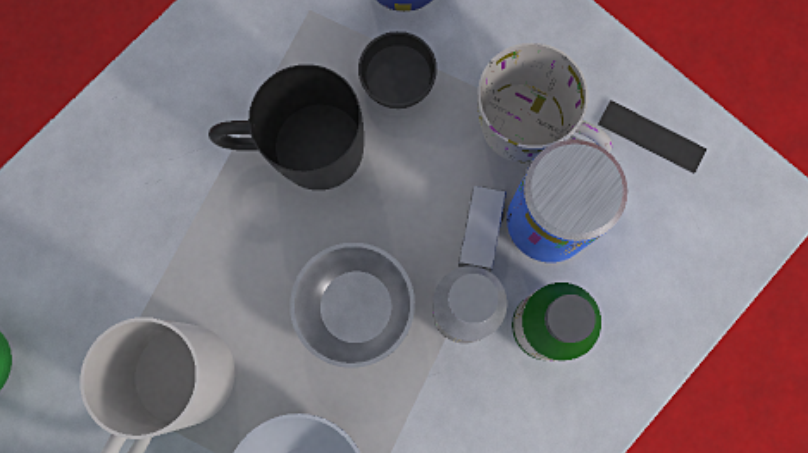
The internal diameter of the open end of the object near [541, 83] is 7.6 cm.
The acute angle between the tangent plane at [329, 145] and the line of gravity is 90°.
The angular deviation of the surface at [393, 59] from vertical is 90°.
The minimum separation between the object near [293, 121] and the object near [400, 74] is 1.7 cm.
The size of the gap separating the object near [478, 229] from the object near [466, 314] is 0.8 cm.
